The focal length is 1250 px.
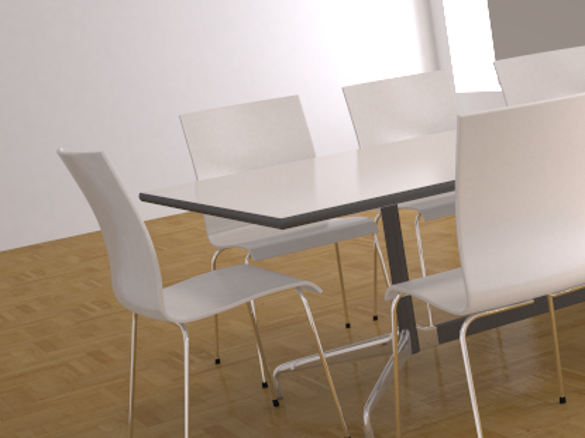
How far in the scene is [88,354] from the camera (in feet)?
17.2

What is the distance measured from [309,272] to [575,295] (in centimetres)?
222

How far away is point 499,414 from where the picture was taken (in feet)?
11.7

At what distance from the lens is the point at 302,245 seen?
169 inches

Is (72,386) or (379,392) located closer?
(379,392)

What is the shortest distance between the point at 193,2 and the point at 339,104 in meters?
1.36

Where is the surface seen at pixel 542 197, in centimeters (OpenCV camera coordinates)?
(59, -5, 290)

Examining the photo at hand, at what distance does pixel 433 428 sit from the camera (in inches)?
139

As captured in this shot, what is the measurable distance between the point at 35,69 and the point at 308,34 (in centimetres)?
203

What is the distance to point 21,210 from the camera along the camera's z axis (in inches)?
348

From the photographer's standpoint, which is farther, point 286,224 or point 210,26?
point 210,26

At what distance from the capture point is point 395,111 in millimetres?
4953

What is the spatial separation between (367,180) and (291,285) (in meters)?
0.36

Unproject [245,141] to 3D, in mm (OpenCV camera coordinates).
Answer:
(-169, -289, 4718)

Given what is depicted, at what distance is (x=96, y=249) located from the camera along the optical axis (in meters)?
8.13

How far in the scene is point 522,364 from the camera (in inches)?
158

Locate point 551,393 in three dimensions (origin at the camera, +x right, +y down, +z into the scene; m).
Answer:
(0.77, 0.52, 3.65)

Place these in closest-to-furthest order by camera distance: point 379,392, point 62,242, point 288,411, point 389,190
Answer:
point 389,190 < point 379,392 < point 288,411 < point 62,242

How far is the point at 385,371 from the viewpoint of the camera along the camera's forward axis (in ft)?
12.0

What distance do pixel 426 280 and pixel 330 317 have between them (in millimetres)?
1931

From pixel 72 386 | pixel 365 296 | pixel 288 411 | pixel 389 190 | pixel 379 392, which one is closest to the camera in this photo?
pixel 389 190

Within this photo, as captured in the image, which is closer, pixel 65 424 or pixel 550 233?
pixel 550 233

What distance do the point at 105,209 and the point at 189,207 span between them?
0.34 meters
